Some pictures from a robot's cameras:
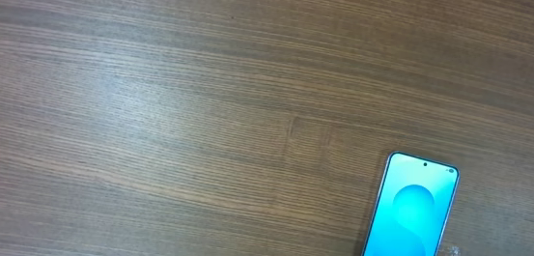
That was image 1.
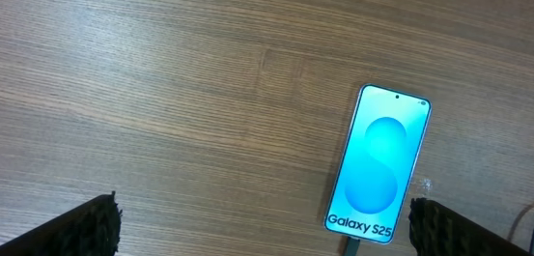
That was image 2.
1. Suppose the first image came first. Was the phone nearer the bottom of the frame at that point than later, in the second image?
yes
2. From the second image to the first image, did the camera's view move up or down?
up
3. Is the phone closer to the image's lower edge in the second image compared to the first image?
no
